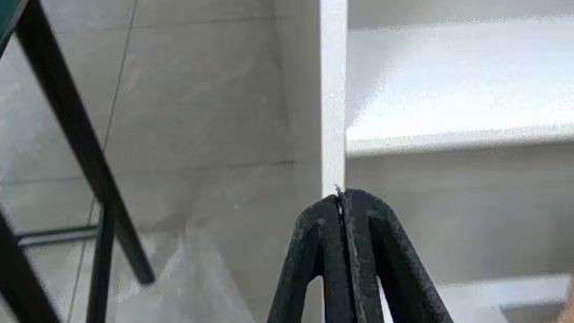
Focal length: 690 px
### closer to camera: point x=232, y=52 or point x=143, y=177?
point x=143, y=177

### Find the depth of point x=13, y=68. In m, please.
1.56

### Point x=244, y=262 closer than point x=540, y=227? Answer yes or no.
No.

### How far is point x=540, y=227 located from point x=143, y=177 in m?
0.69

### Find the depth of point x=23, y=163. In m, please.
1.29

### Camera distance of point x=277, y=234 in m?
1.09

### How far does point x=13, y=68 sit from point x=244, y=262 in m?
0.84

